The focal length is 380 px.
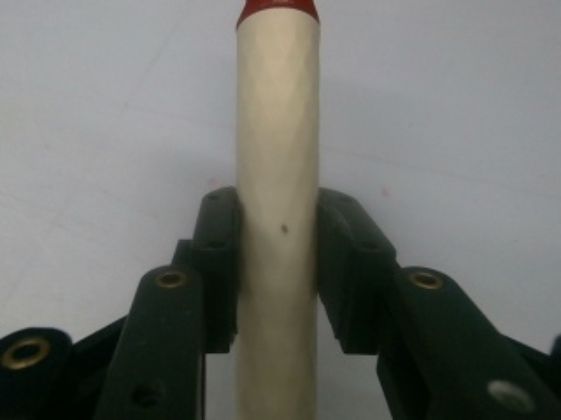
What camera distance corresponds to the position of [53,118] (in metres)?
0.189

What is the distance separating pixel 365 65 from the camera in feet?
0.684

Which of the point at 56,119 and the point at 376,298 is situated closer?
the point at 376,298

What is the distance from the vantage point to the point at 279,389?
9.2cm

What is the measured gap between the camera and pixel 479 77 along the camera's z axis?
0.205 meters

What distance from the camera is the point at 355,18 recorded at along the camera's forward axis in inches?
8.94

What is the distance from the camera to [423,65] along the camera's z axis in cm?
20.9

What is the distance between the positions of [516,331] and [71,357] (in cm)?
14.7

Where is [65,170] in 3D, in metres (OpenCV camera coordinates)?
(-0.103, -0.019, 0.173)

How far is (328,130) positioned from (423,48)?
8.0cm

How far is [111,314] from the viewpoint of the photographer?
14.2 centimetres

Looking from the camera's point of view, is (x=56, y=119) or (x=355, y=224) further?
(x=56, y=119)

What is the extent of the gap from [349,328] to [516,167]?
0.141 meters

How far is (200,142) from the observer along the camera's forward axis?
182 mm

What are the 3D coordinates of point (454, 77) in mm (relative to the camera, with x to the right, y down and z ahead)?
(89, -68, 205)

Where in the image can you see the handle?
(277, 132)

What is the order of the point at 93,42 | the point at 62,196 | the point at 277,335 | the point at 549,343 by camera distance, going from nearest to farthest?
the point at 277,335 < the point at 549,343 < the point at 62,196 < the point at 93,42

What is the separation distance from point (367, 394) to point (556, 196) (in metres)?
0.117
